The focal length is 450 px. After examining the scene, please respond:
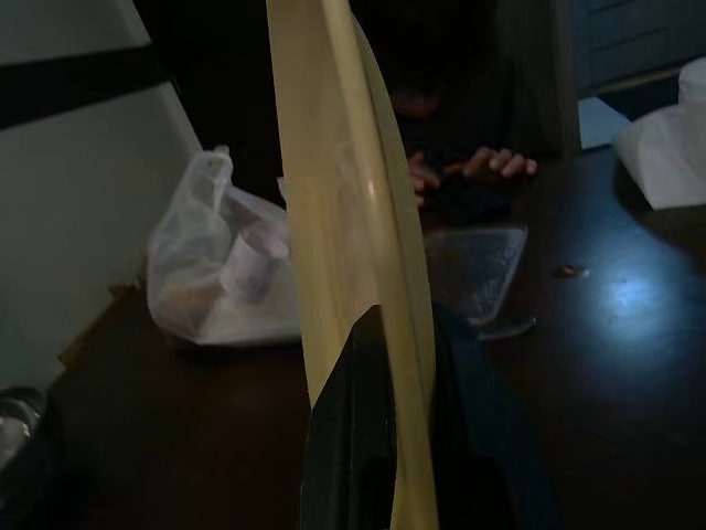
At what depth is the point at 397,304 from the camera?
6.8cm

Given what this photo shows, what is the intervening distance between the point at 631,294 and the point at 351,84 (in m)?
0.353

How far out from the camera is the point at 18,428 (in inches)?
13.19

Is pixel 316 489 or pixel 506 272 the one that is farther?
pixel 506 272

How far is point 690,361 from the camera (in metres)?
0.272

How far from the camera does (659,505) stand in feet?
0.686

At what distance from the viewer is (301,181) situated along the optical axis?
0.213 m

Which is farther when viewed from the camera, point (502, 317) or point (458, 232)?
point (458, 232)

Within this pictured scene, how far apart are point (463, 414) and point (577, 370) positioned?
268 millimetres

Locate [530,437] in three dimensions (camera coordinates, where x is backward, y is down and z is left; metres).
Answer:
(-0.065, 0.026, -0.026)

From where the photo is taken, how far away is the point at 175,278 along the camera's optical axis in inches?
17.25

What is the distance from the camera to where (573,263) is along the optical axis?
40.1 centimetres

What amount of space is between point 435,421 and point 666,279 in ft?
1.177

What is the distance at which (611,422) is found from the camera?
0.252m

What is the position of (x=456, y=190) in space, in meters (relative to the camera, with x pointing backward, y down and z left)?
(-0.614, -0.096, -0.143)

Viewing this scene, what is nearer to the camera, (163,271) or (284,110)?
(284,110)

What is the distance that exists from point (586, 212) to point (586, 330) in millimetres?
201
